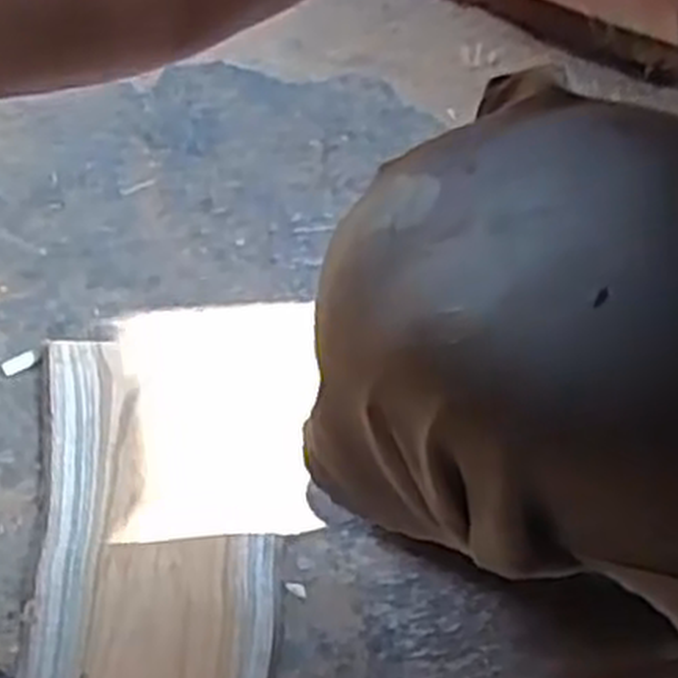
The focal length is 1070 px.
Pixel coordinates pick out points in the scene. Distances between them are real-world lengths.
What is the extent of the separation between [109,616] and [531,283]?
48.9 cm

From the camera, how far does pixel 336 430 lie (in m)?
0.35

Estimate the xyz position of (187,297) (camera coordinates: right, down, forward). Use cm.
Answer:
(-11.4, -3.0, 81.2)

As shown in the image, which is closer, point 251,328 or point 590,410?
point 590,410

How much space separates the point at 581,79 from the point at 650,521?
0.77m

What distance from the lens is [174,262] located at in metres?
0.82

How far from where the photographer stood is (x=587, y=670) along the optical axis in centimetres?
67.9

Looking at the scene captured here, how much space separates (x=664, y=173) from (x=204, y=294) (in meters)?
0.54

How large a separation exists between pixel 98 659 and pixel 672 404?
19.34 inches

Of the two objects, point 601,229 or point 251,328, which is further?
point 251,328

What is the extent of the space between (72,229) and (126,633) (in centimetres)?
32.3

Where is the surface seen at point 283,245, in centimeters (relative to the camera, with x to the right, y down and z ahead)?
(-4.3, -6.8, 82.8)

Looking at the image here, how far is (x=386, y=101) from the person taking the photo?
918mm

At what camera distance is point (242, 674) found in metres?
0.67

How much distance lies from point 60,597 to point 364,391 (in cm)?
44.3

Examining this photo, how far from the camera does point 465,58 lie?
1031 mm

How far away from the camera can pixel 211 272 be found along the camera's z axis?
819 millimetres

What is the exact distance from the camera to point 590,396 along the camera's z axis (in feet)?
0.93

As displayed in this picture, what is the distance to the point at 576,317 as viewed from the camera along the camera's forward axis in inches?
11.04

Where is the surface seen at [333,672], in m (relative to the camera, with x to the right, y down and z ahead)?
(-0.002, 0.217, 0.677)
